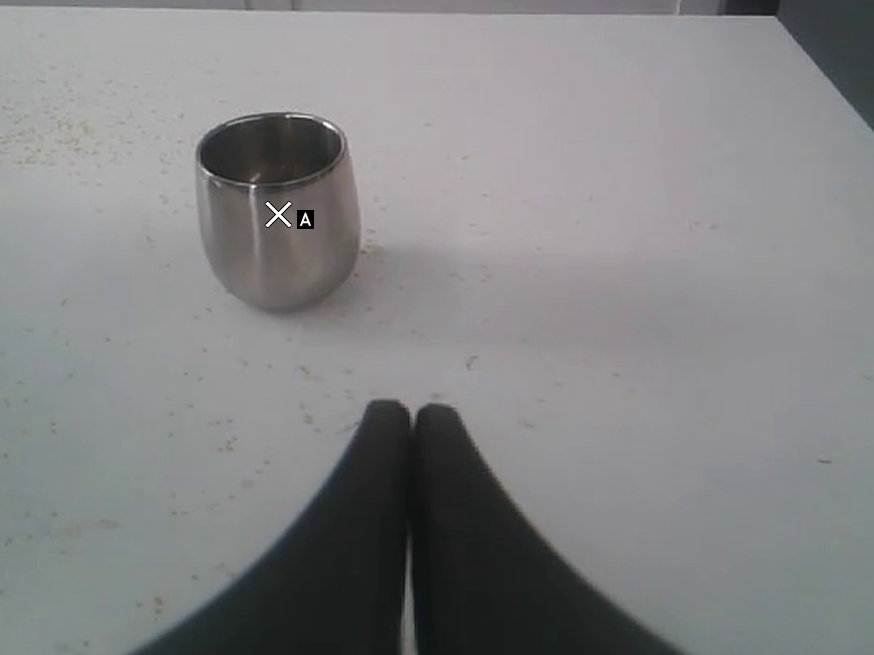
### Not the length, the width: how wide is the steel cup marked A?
7.4 centimetres

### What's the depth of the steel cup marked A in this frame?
35.2 centimetres

